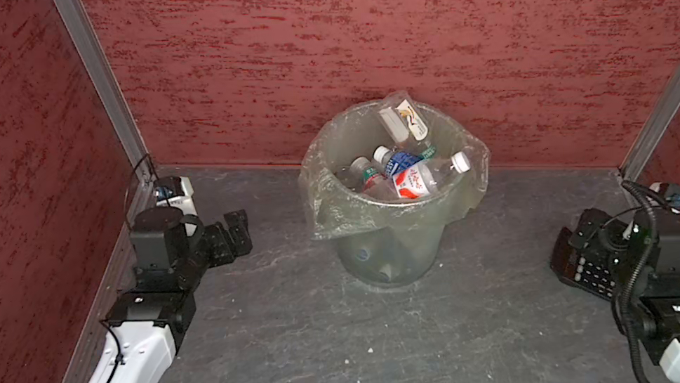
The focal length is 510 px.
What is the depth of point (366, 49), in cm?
100.9
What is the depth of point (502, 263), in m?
1.071
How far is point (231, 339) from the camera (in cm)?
96.3
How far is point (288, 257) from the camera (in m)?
1.082
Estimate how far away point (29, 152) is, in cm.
85.7
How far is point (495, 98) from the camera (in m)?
1.111
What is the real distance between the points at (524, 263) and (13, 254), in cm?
93.5
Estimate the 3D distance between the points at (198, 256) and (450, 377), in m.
0.497
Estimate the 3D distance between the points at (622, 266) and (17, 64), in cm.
96.2
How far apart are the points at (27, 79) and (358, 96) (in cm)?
60.8
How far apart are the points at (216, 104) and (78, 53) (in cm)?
27.5
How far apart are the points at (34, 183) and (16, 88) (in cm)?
15.7
